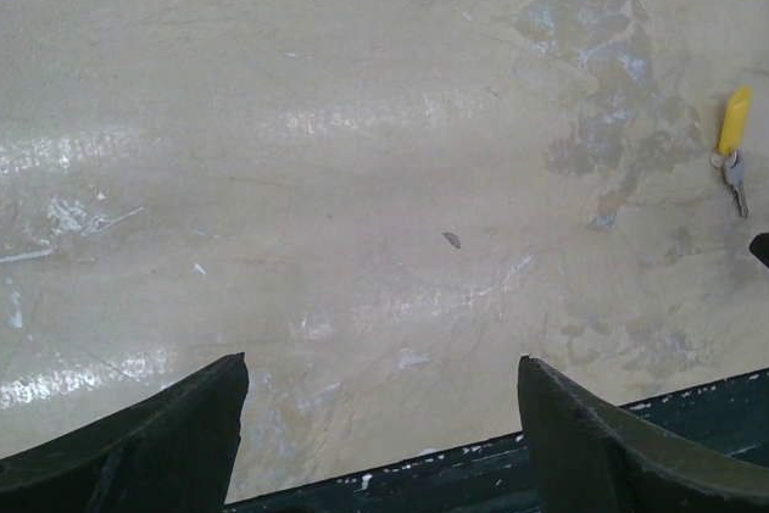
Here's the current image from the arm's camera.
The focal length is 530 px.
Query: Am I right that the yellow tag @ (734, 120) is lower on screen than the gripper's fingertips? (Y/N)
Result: N
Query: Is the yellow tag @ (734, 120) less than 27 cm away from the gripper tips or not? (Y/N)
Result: N
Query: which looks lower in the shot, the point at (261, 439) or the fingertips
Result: the point at (261, 439)
